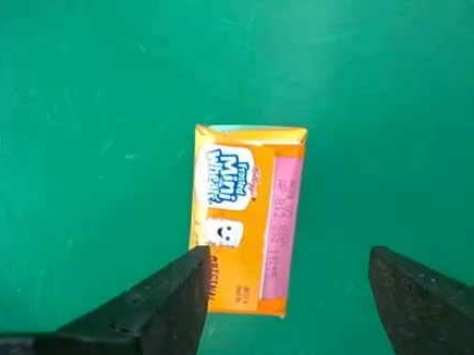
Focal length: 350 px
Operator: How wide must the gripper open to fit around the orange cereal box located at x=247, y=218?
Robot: 3.8 centimetres
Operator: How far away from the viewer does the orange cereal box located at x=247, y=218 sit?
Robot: 13.0 centimetres
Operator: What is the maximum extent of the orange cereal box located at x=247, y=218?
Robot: 7.1 centimetres
